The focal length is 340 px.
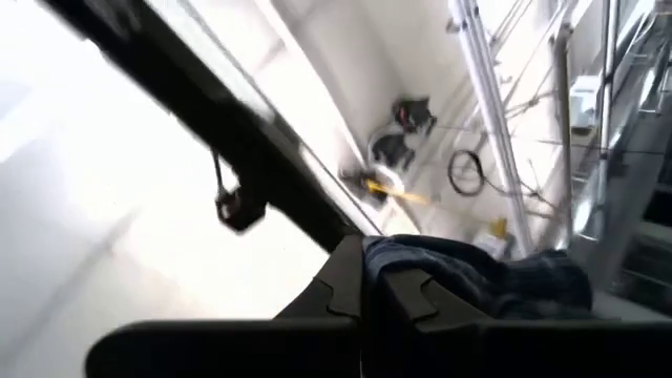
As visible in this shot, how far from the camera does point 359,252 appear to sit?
90 mm

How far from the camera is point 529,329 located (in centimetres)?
3.5

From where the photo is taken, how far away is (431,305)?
0.063 metres

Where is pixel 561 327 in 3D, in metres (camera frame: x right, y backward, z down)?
(0.024, -0.036, 0.014)

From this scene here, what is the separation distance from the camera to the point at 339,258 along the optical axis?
0.085 meters

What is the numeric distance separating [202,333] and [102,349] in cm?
1.1

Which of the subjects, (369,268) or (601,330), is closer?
(601,330)

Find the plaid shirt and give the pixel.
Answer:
[441, 268]

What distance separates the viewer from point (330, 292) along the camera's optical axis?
0.221 feet

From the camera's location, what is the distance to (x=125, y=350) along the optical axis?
3.6cm

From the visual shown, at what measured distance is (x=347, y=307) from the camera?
0.062 meters

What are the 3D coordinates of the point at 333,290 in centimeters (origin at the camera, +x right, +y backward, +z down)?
(-0.1, -6.8, 2.0)

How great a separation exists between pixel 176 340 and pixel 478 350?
0.111 ft

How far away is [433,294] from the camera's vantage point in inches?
2.62

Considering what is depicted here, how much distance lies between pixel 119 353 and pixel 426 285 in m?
0.054
